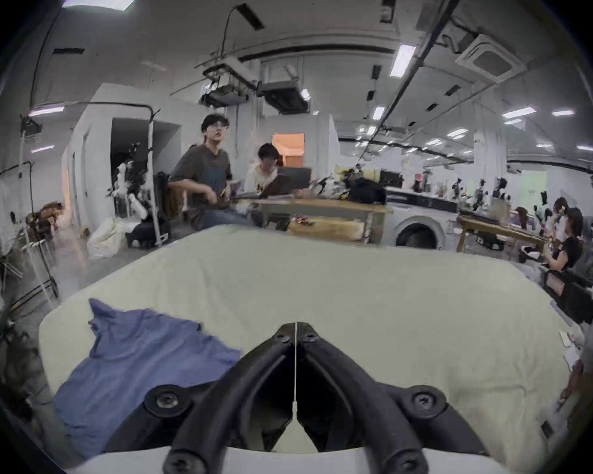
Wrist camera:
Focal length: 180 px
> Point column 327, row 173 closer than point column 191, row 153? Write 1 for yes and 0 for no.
0
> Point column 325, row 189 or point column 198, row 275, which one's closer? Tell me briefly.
Closer: point column 198, row 275
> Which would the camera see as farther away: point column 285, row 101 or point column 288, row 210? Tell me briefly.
Point column 285, row 101, it's more distant.
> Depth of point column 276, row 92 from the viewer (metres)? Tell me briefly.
It's about 3.98 m away.
